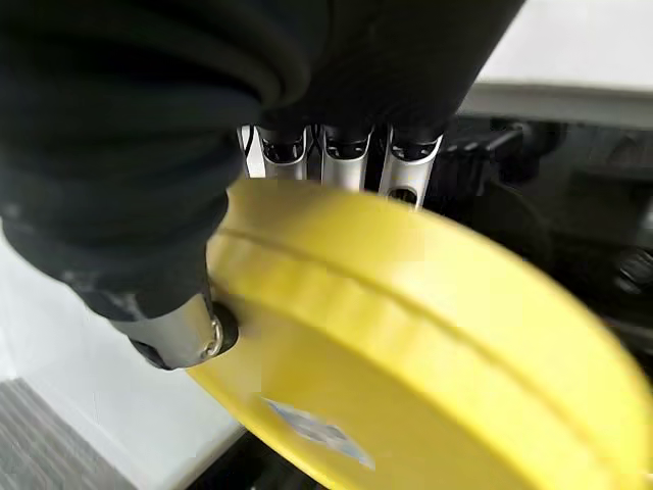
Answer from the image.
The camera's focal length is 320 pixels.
Can you tell me whether pixel x=594, y=380 or pixel x=597, y=155 is closer to the camera?
Answer: pixel x=594, y=380
What's the z-distance of pixel x=181, y=364 from the camera in inches?
Answer: 3.7
Pixel x=570, y=26 or pixel x=459, y=156: which one is farther away from the camera?
Answer: pixel x=459, y=156
Checking: how far is pixel x=357, y=446 from pixel x=459, y=156 in inches?
Answer: 7.6
What's the camera depth reading for pixel x=386, y=284 in inches?
Answer: 3.1
From the camera, how far is pixel x=357, y=446 in inches?
Answer: 5.7
